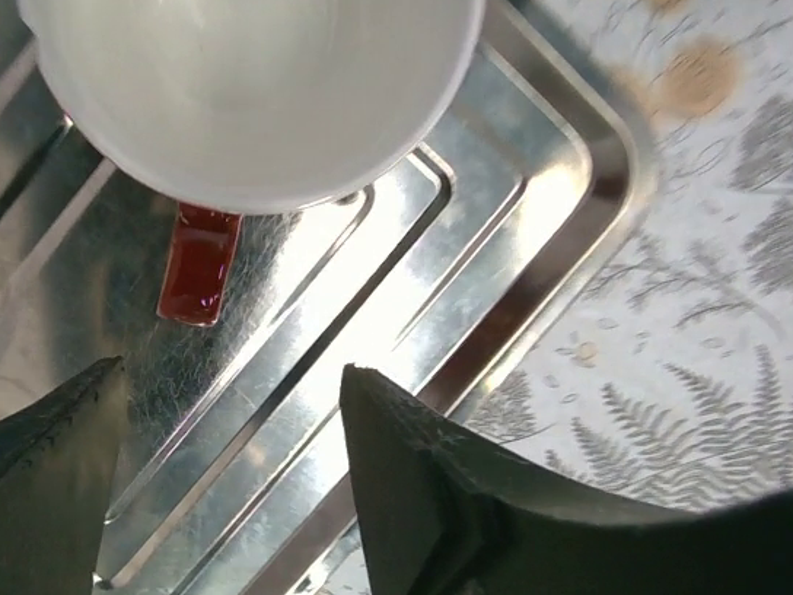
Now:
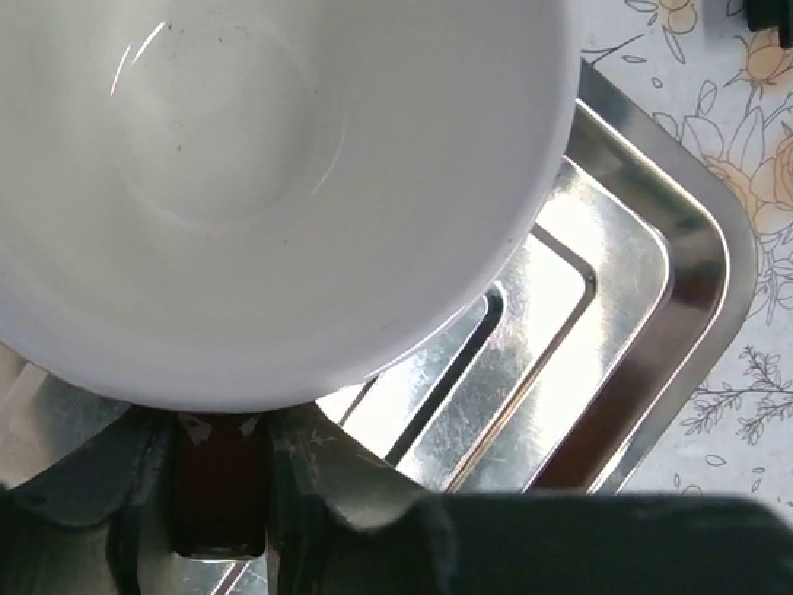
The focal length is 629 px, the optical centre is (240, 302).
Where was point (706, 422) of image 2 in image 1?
[601, 290]
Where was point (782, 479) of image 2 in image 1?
[662, 344]
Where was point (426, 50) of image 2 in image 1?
out of view
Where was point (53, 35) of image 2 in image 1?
out of view
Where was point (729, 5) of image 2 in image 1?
out of view
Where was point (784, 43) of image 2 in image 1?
out of view
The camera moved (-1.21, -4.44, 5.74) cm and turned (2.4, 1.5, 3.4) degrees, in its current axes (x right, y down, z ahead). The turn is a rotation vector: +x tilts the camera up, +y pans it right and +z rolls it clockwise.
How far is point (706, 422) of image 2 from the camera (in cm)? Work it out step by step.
Match in image 1: (601, 290)
Lens distortion: small
Corrected for the turn = (601, 290) rotated by (-2.4, -1.5, -3.4) degrees = (579, 296)
Parallax in x = 579 - 706 = -127 px
Pixels from centre = 579 - 240 = 339 px
Depth = (focal length * move right - pixels from centre * move ahead) / parallax = (629 * (-1.21) - 339 * 5.74) / (-127) = (-761.09 - 1945.86) / (-127) = -2706.95 / (-127) = 21.3 cm
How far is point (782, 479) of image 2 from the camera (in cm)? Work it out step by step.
Match in image 1: (662, 344)
Lens distortion: small
Corrected for the turn = (662, 344) rotated by (-2.4, -1.5, -3.4) degrees = (642, 345)
Parallax in x = 642 - 782 = -140 px
Pixels from centre = 642 - 240 = 402 px
Depth = (focal length * move right - pixels from centre * move ahead) / parallax = (629 * (-1.21) - 402 * 5.74) / (-140) = (-761.09 - 2307.48) / (-140) = -3068.57 / (-140) = 21.9 cm
